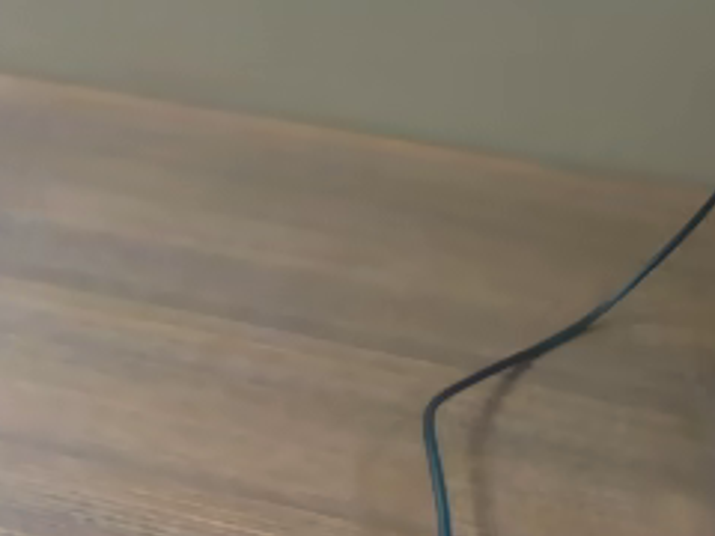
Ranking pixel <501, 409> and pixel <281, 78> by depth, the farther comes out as pixel <281, 78>.
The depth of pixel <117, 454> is 37 cm.
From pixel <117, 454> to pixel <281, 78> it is 33 cm.
